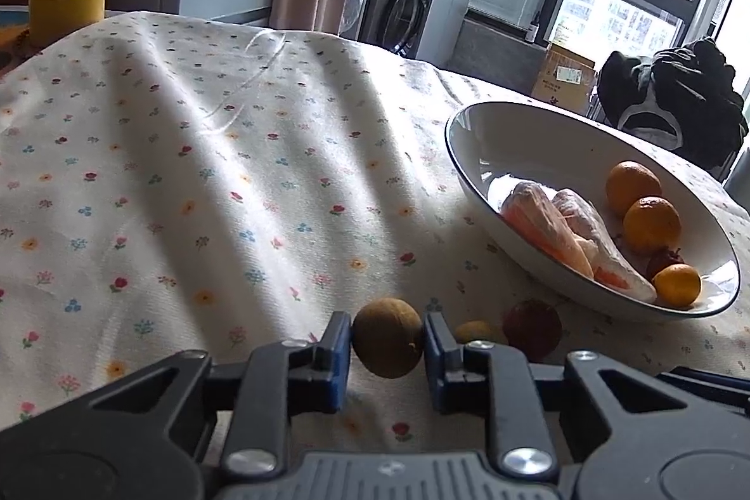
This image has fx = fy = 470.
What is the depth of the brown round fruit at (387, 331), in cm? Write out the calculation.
True span: about 2.5 cm
Endpoints: (387, 298), (387, 377)
Apparent span = 377 - 298 = 79 px
Depth = focal length * true span / apparent span = 470 * 2.5 / 79 = 14.9 cm
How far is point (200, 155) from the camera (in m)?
0.23
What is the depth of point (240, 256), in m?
0.18
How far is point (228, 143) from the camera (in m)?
0.27
